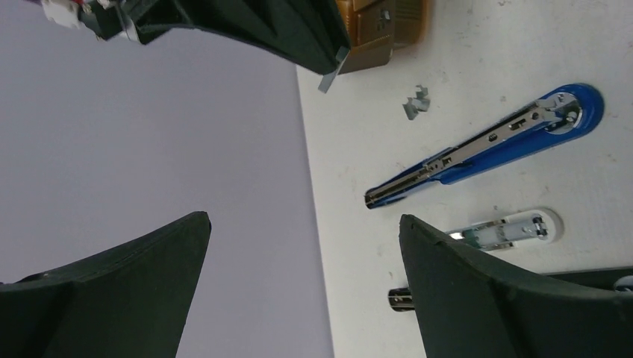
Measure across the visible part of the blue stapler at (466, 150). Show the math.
Physical size ≈ 21.3 cm
Edges: (390, 179), (603, 99)
Apparent size = sqrt((603 - 390)^2 + (179 - 99)^2) = 228 px
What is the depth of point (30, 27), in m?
0.593
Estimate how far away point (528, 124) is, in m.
0.221
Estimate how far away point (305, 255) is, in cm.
71.8
